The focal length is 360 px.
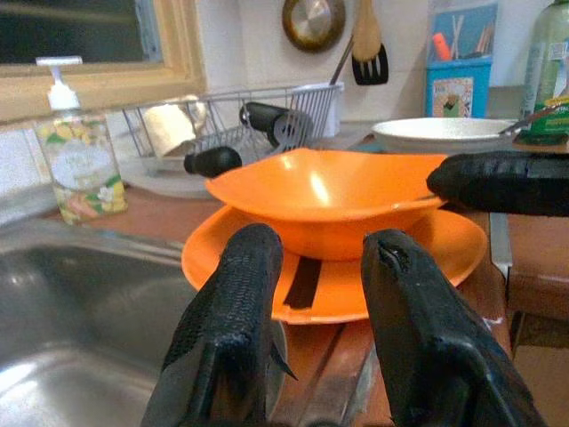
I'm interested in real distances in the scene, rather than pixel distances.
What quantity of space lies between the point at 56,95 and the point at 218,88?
459 mm

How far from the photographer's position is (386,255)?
82 millimetres

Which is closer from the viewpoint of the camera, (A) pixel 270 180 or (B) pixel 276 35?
(A) pixel 270 180

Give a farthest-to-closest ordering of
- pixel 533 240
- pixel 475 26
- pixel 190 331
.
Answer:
1. pixel 475 26
2. pixel 533 240
3. pixel 190 331

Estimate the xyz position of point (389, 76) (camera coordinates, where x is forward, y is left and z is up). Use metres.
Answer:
(0.770, -0.220, 0.296)

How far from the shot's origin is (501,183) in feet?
0.606

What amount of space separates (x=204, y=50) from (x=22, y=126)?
16.26 inches

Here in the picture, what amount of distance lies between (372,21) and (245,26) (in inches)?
12.79

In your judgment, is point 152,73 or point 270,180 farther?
point 152,73

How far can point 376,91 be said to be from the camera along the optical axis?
792 millimetres

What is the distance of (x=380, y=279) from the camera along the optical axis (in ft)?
0.275

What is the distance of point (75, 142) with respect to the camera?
0.402 meters

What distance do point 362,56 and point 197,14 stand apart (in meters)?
0.348

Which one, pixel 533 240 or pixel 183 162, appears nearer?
pixel 533 240

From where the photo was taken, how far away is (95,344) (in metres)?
0.400

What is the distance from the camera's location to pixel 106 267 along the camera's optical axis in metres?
0.351

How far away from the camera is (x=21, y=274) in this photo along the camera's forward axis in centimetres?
37.1

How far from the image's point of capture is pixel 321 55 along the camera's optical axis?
2.679 feet

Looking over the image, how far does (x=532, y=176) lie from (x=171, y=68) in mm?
727

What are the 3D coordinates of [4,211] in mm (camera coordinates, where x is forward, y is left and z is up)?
(435, 342, 4)

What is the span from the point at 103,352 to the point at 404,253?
41.6cm

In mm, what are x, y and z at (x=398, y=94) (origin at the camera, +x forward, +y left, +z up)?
(778, -241, 259)

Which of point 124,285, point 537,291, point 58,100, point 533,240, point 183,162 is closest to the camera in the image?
point 537,291
